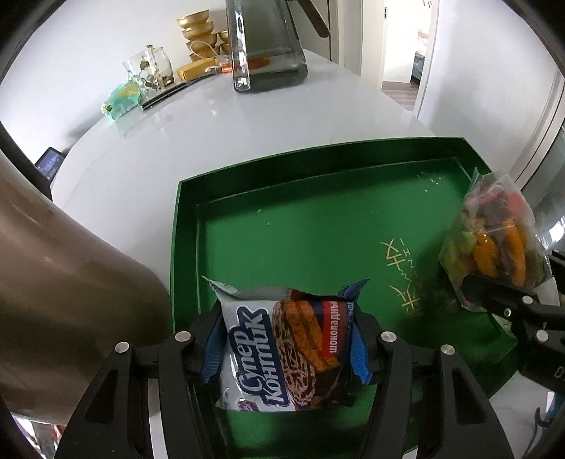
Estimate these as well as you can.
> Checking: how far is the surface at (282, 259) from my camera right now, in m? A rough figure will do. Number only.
0.16
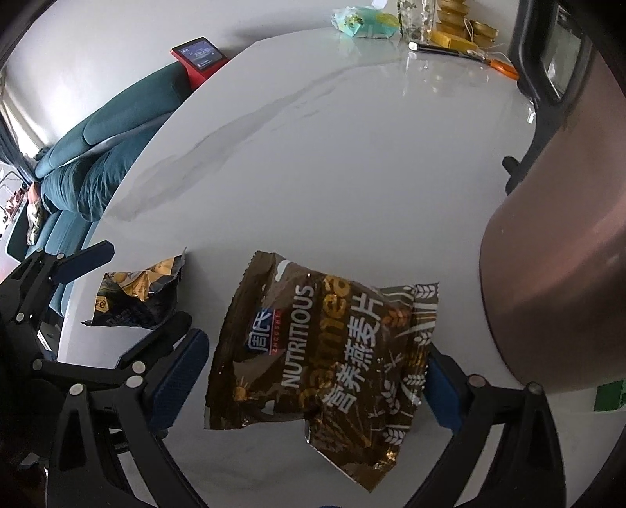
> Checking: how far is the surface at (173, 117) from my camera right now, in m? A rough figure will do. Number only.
0.27
